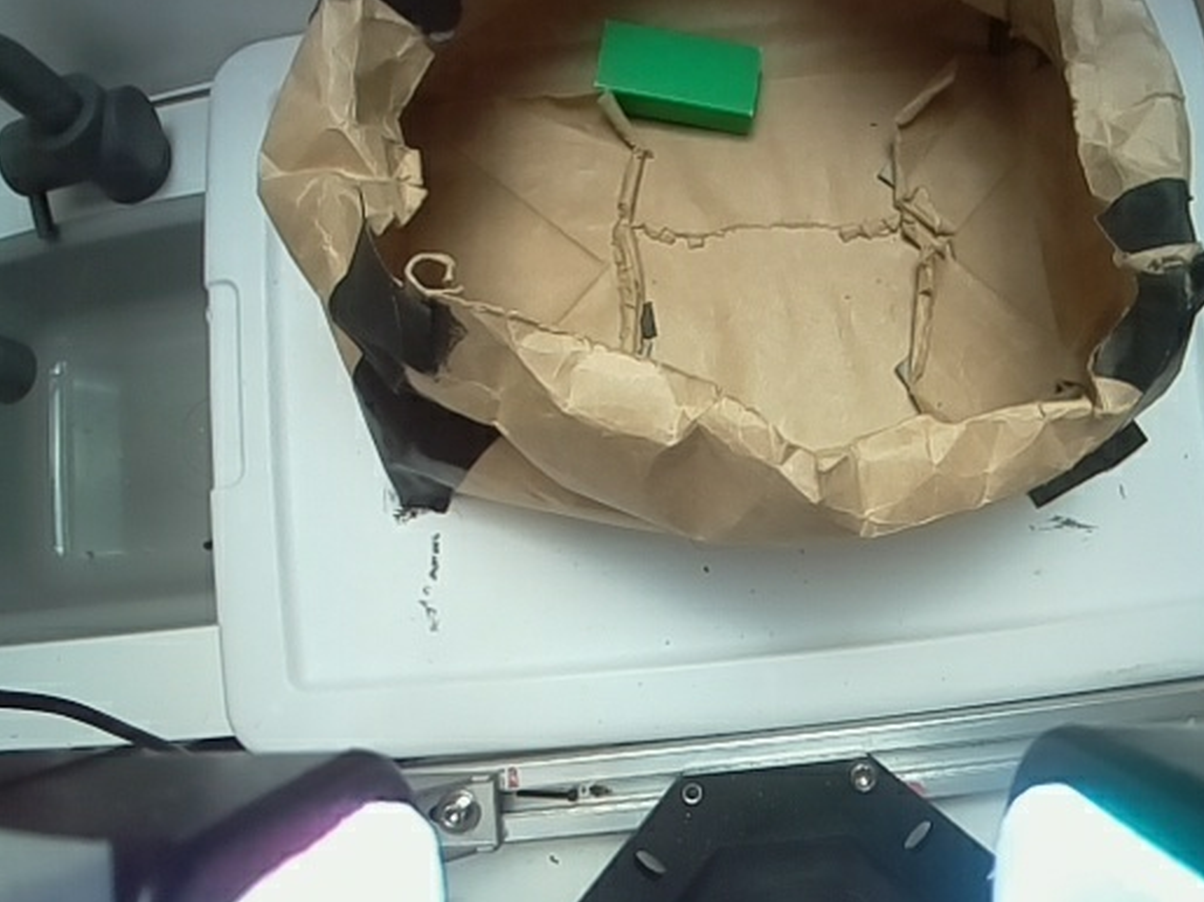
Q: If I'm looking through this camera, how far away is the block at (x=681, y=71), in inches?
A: It's roughly 11.4 inches from the lens.
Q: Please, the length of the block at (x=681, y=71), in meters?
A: Estimated 0.062 meters.
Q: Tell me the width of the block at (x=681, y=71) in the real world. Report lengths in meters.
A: Approximately 0.036 meters.
